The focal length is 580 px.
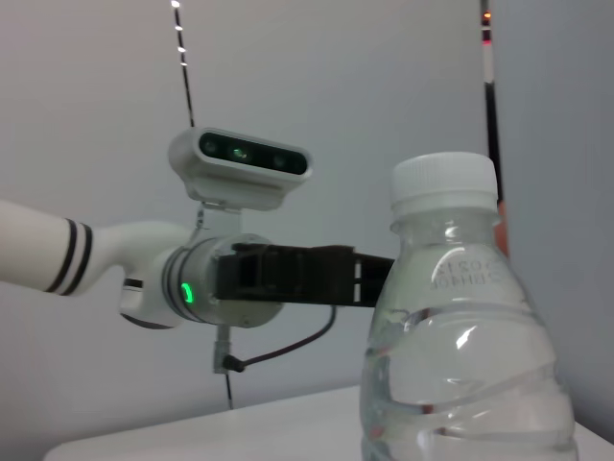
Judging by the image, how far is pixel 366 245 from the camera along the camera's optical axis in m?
0.809

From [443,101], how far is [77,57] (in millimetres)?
474

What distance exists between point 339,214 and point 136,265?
1.372ft

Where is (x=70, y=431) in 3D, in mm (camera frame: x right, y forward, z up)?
(-306, 737, -251)

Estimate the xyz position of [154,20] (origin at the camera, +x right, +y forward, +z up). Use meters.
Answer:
(-0.192, 0.708, 0.255)

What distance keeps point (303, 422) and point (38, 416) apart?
326 mm

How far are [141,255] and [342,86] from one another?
449 millimetres

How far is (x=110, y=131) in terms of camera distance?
2.326ft

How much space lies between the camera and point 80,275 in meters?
0.396

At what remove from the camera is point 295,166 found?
36.8cm

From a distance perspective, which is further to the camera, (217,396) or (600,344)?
(217,396)

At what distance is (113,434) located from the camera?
0.739m

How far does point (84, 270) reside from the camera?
1.300 feet

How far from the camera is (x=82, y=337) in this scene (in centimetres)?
72.5

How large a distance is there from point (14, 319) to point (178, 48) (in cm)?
38.1

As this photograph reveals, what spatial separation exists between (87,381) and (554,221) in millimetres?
611

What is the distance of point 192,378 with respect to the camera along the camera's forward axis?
77.6cm

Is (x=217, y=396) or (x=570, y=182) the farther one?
(x=217, y=396)

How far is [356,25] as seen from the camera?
76.7 cm

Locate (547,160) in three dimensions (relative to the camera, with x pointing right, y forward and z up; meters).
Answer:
(0.284, 0.712, 0.087)
